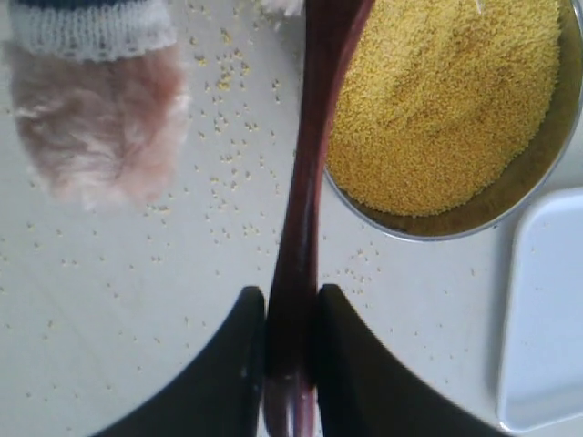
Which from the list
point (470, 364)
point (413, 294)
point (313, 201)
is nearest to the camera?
point (313, 201)

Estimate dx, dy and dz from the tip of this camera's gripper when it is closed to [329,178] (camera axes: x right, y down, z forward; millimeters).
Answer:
(18, -41, 77)

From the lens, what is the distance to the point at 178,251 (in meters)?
0.255

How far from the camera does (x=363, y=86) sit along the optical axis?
209mm

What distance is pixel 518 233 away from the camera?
30.6 centimetres

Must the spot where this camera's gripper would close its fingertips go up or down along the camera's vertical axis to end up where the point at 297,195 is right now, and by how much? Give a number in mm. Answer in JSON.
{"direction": "up", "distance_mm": 33}

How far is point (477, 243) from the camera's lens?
1.013 feet

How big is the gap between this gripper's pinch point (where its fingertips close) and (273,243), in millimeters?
149

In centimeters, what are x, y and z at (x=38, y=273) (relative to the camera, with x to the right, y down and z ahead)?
(-13.2, 3.9, 23.9)

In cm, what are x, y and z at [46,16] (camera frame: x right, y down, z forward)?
(-6.6, -5.0, 12.4)

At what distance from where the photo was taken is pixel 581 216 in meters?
0.324

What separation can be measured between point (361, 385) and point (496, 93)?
0.666 feet

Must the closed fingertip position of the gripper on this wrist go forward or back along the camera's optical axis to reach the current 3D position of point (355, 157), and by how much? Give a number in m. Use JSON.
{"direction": "forward", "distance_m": 0.099}

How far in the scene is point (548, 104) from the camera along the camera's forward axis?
231 millimetres

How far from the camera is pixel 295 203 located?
0.105 meters

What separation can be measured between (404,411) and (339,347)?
22 millimetres

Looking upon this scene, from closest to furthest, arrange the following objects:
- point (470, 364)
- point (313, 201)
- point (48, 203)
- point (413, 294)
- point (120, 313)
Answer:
point (313, 201) < point (48, 203) < point (120, 313) < point (413, 294) < point (470, 364)

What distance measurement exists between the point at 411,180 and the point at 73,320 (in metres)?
0.198

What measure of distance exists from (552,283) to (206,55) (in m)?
0.292

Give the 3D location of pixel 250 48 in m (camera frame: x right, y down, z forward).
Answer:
(-0.021, -0.079, 0.237)

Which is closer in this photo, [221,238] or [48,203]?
[48,203]

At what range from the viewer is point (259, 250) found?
0.268 meters

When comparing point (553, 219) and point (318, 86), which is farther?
point (553, 219)

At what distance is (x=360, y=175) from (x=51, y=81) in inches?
5.60

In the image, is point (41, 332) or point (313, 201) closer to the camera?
point (313, 201)

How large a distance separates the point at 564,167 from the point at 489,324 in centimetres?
12.3

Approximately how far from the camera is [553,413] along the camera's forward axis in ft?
1.199
